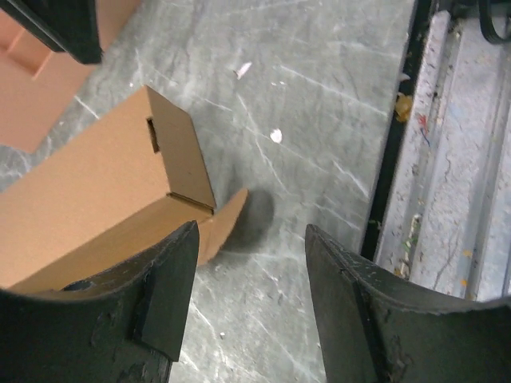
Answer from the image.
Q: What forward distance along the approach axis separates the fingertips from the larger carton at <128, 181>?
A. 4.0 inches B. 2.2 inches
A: B
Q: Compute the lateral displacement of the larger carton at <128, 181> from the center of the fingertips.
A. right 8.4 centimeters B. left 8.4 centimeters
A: B
